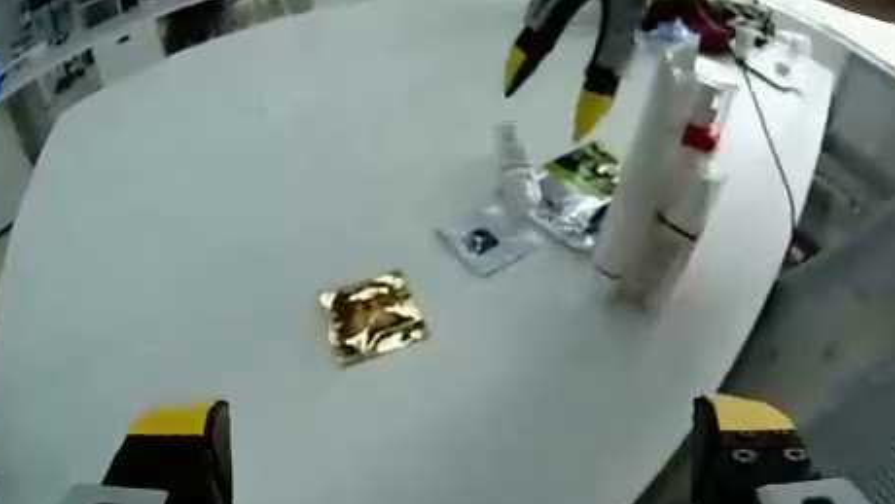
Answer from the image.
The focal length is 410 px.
Before the grasp: does the gold packet at column 376, row 318 fit within a 2.5 cm grip aperture? (Y/N)

N

Quick one: depth of the gold packet at column 376, row 318? Answer in centimetres. Number only.

27.1

